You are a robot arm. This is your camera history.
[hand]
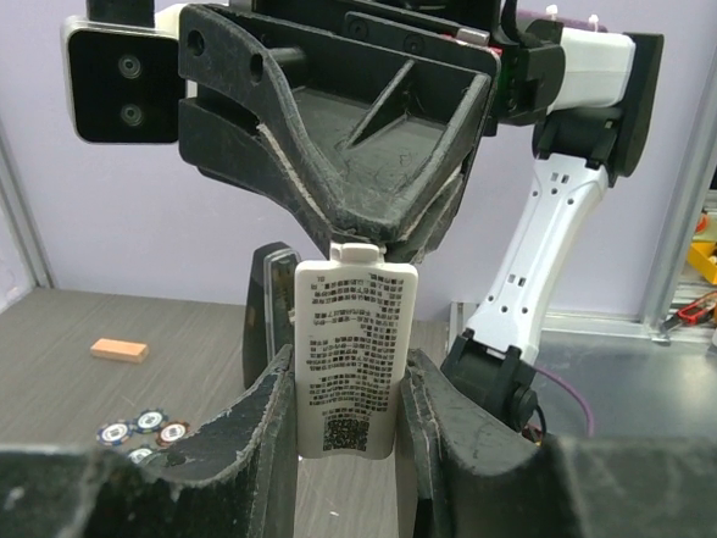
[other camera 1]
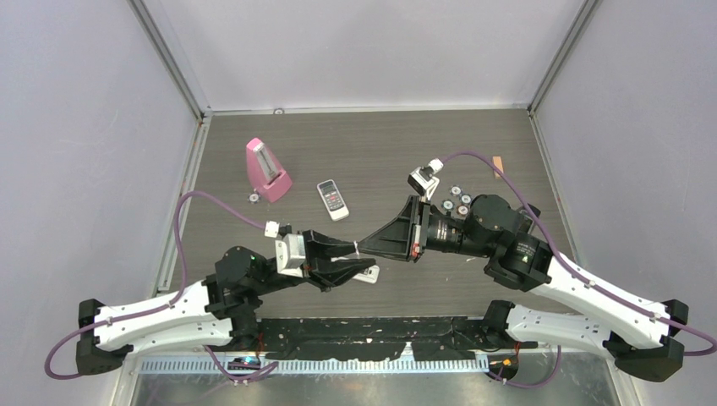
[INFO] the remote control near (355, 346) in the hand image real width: 0.02 m
